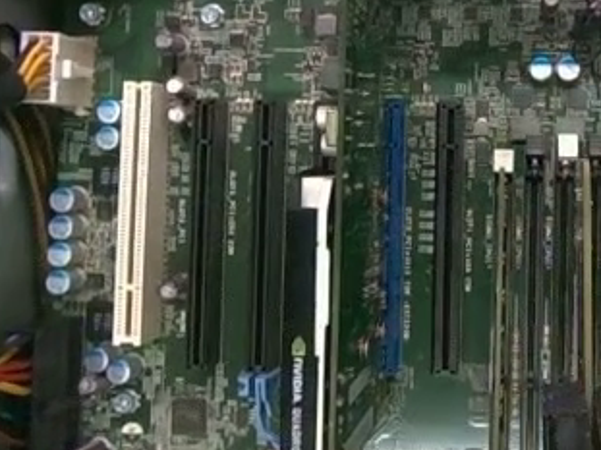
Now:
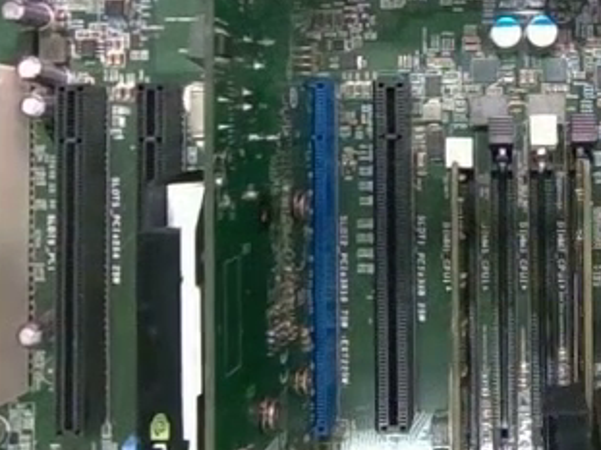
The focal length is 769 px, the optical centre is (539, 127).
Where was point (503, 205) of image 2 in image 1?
[534, 203]
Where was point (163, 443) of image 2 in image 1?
[300, 357]
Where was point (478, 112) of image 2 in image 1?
[516, 130]
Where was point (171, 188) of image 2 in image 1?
[304, 180]
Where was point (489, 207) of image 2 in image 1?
[523, 204]
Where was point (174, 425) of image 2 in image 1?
[309, 346]
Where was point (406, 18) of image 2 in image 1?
[462, 54]
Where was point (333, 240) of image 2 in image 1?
[401, 226]
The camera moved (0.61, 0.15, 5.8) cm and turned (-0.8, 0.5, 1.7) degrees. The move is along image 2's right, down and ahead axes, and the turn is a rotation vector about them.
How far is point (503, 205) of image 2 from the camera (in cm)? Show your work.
In image 1: (534, 203)
Lens distortion: small
With the camera's turn undone = (534, 203) rotated by (0.8, -0.5, -1.7) degrees = (529, 192)
Parallax in x = 529 - 503 = 26 px
Pixels from centre = 529 - 539 = -10 px
Depth = (focal length · move right - pixels from centre · move ahead) / parallax = (769 · 0.61 - (-10) · 5.8) / 26 = (469.09 - (-58)) / 26 = 527.09 / 26 = 20.3 cm
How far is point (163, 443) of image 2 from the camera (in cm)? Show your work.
In image 1: (300, 357)
Lens distortion: small
With the camera's turn undone = (300, 357) rotated by (0.8, -0.5, -1.7) degrees = (300, 353)
Parallax in x = 300 - 163 = 137 px
Pixels from centre = 300 - 539 = -239 px
Depth = (focal length · move right - pixels from centre · move ahead) / parallax = (769 · 0.61 - (-239) · 5.8) / 137 = (469.09 - (-1386.2)) / 137 = 1855.29 / 137 = 13.5 cm
